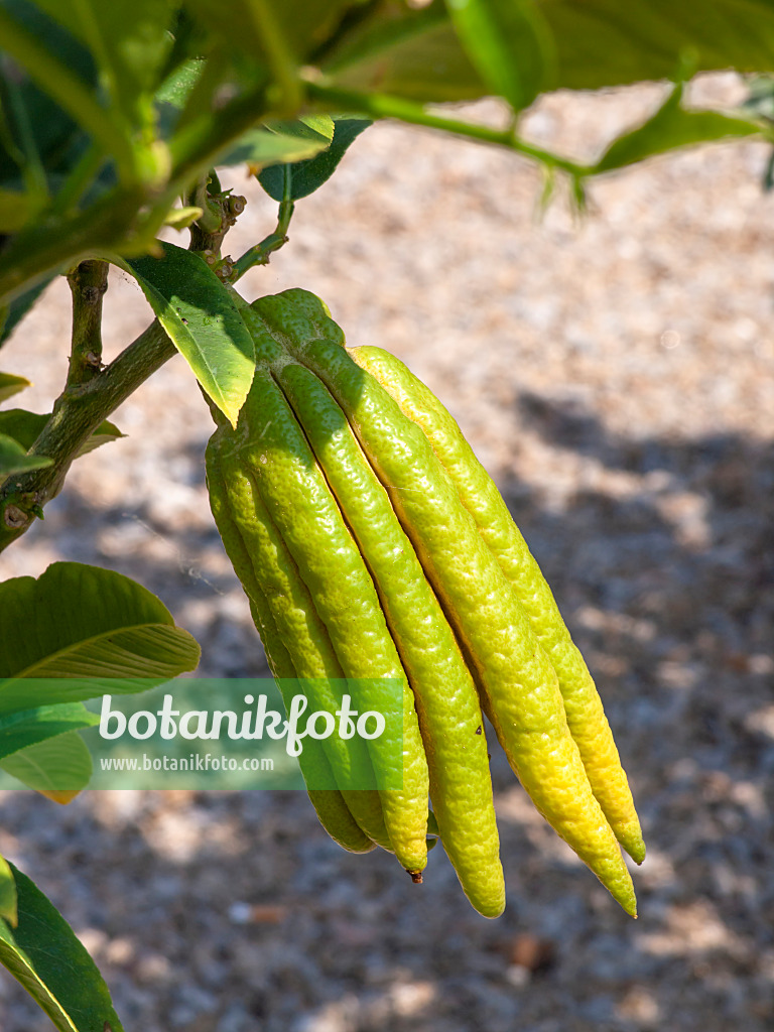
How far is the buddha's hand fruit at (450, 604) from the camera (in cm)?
85.6
